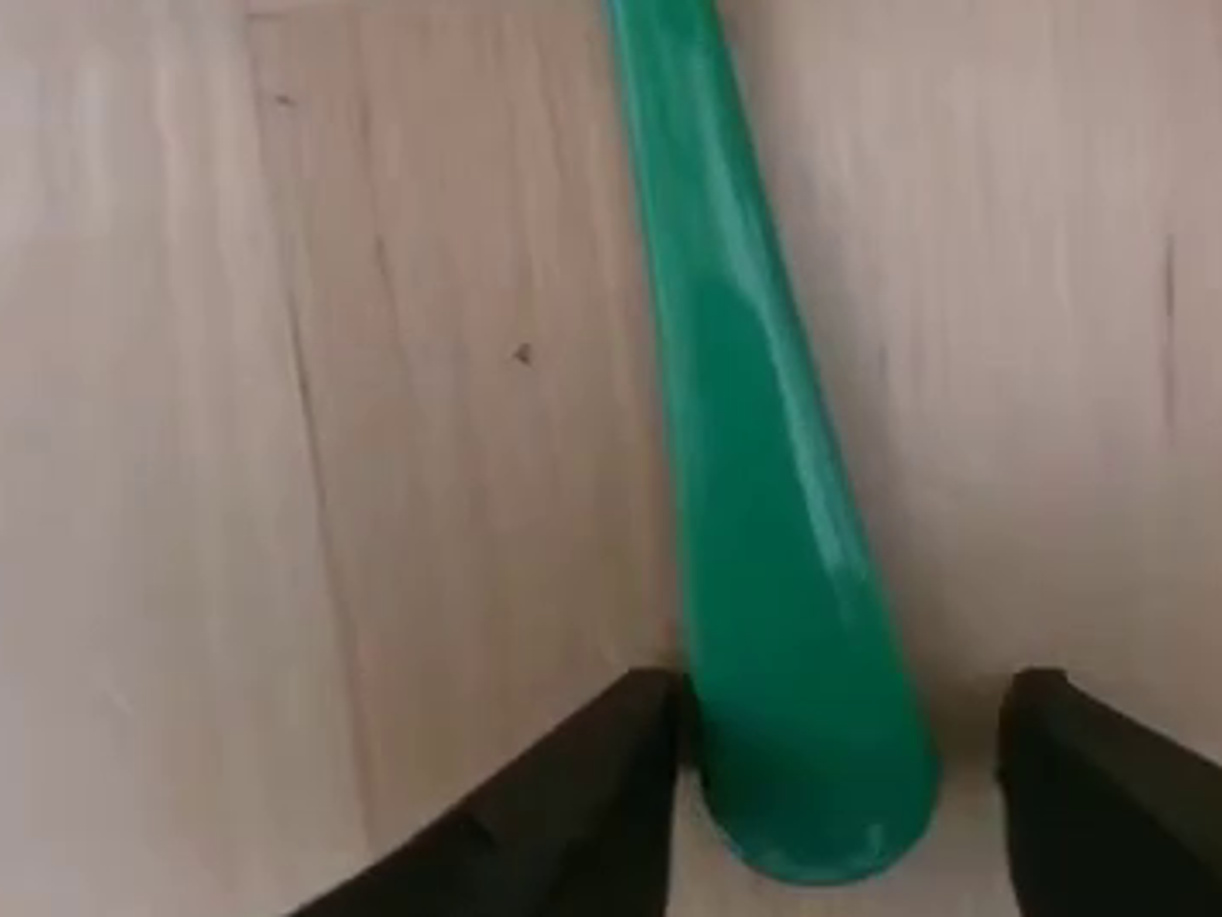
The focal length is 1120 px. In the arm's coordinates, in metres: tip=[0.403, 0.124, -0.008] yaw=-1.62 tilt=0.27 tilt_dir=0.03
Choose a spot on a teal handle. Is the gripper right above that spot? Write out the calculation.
Teal handle: at (818, 757)
Where the gripper would land: (841, 704)
Gap right in the picture ≈ -0.003 m
Gap up in the picture ≈ -0.002 m
Picture right, in the arm's axes = (cos(yaw), sin(yaw)) = (cos(-1.62), sin(-1.62)) = (-0.049, -0.999)
Picture up, in the arm's axes = (-sin(yaw), cos(yaw)) = (0.999, -0.049)
Move = gap right · picture right + gap up · picture up = -0.003 · (-0.049, -0.999) + (-0.002) · (0.999, -0.049) = (-0.002, 0.003) m
Goal = tip + move = (0.403, 0.124) + (-0.002, 0.003) = (0.401, 0.127) m
Length of the move = √((-0.002)² + 0.003²) = 0.004 m
Lined up (within 0.02 m)? 0.004 < 0.02, so yes
